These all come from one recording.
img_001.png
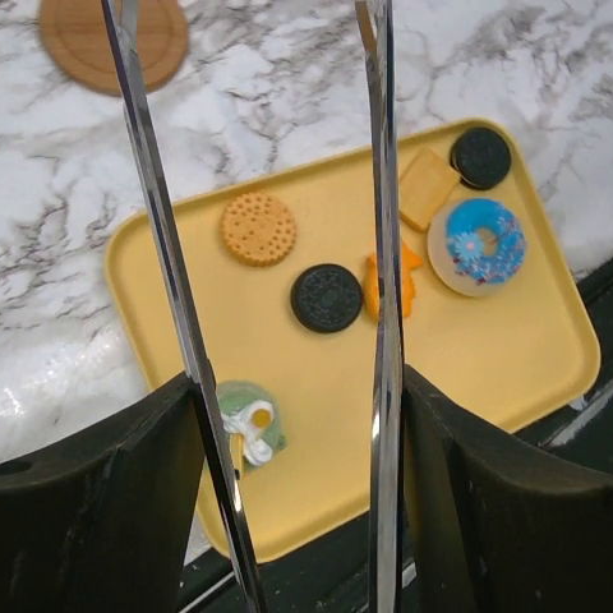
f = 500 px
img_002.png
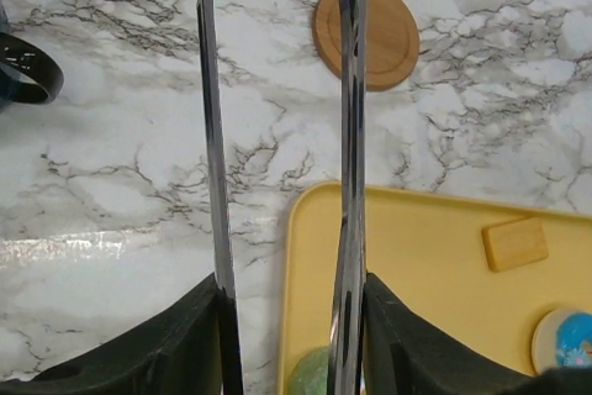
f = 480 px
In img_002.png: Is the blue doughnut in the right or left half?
right
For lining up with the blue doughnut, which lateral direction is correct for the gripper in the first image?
right
